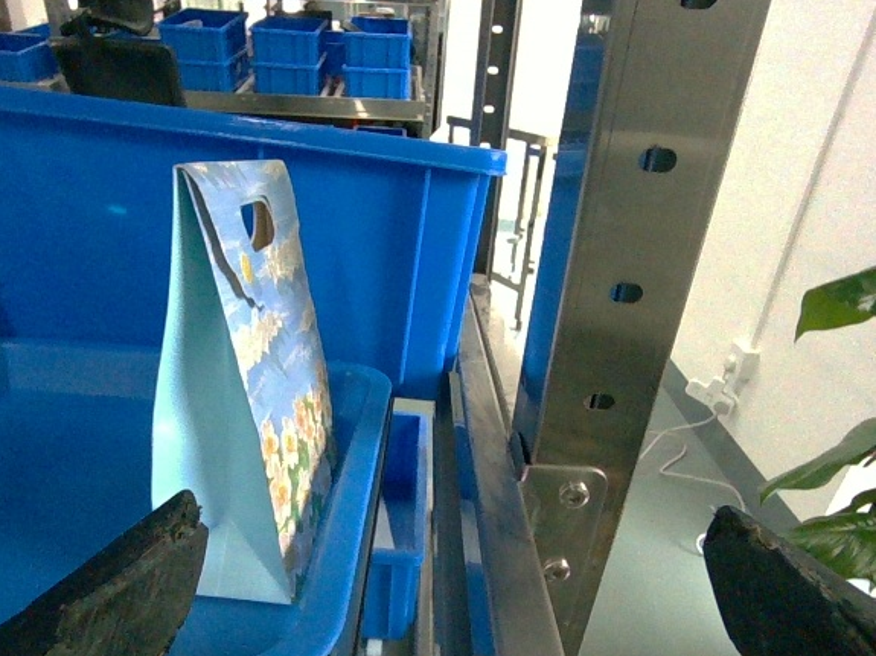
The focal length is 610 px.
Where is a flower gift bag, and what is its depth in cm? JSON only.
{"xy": [241, 423], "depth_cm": 20.3}
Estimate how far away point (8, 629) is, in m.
0.070
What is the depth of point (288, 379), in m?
0.245
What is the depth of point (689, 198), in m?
0.215
